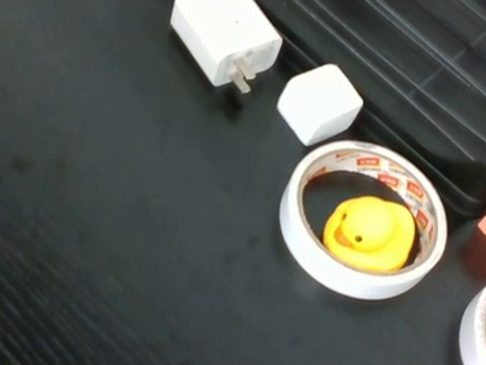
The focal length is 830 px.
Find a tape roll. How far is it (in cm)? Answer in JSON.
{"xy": [370, 160], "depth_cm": 48.3}
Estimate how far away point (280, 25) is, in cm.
51.9
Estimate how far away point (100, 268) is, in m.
0.417
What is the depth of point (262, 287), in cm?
43.5
